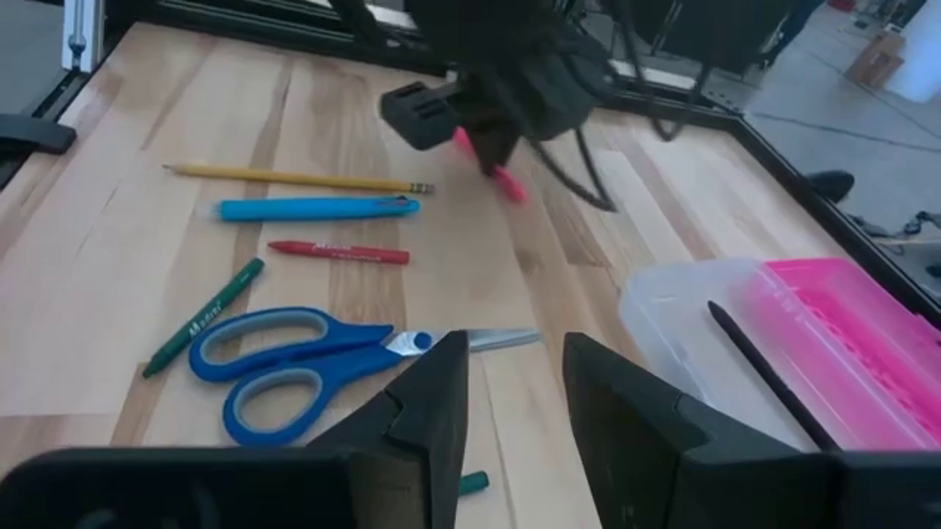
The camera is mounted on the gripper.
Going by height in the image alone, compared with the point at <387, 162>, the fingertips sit lower.
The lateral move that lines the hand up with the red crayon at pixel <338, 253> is 9.7 cm left.
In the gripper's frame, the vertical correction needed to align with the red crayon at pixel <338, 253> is 4.4 cm down.
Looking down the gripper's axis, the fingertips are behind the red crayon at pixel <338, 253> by 19.7 cm.
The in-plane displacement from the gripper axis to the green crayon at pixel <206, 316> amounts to 15.1 cm left and 5.6 cm down.
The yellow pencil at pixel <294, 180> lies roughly 28.9 cm from the fingertips.
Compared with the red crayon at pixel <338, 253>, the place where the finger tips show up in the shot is lower.
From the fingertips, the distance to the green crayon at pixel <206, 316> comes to 20.6 cm.
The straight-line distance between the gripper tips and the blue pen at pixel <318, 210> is 25.0 cm.
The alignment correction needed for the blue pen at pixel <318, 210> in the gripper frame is 11.6 cm left and 2.1 cm down.
